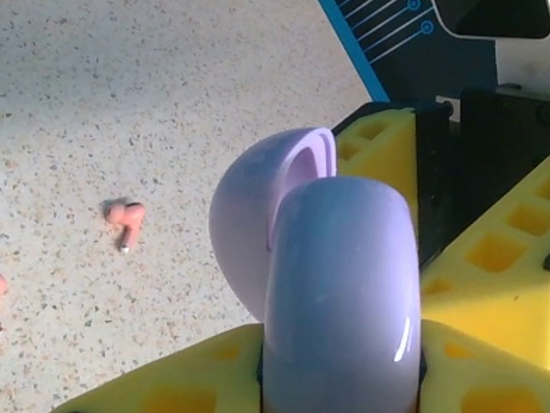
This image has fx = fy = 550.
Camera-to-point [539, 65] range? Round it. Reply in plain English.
Maybe 6 inches.

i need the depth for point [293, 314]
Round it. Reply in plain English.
Around 3 inches.

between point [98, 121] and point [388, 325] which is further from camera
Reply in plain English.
It would be point [98, 121].

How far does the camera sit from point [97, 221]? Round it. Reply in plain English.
14 inches.

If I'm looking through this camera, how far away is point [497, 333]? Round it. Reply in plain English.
About 4 inches from the camera.

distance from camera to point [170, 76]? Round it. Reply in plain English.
That's 17 inches.

